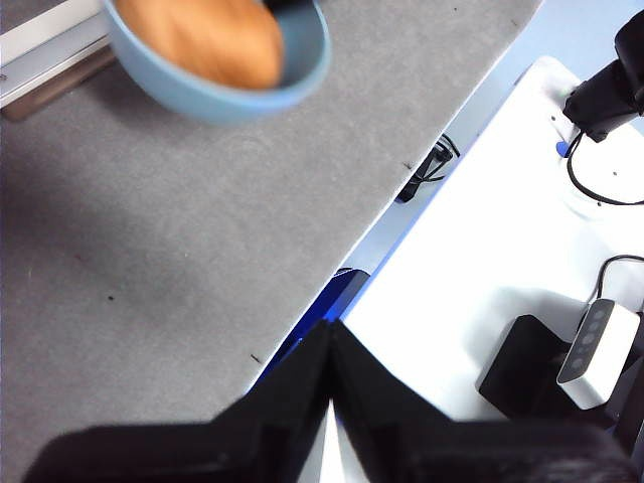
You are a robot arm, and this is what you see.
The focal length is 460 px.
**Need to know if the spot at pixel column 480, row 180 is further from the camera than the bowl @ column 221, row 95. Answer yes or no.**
yes

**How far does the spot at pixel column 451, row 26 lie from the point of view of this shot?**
19.2 inches

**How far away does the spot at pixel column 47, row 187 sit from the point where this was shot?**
12.6 inches

